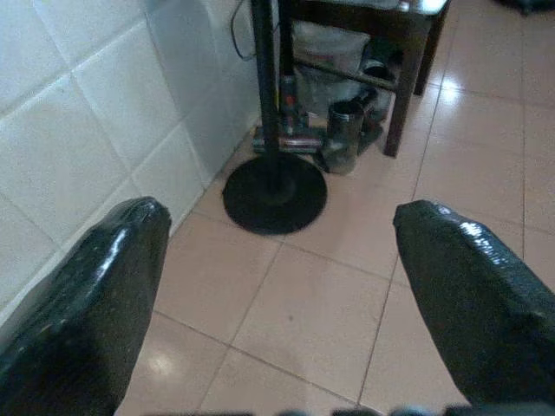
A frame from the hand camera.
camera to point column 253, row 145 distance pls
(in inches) 40.7 inches
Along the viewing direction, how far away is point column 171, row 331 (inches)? 30.6 inches
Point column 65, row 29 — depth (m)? 0.500 metres
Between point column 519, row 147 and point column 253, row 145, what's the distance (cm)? 76.6 centimetres
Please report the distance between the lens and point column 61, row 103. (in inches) 20.7 inches
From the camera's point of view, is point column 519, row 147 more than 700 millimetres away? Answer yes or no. Yes
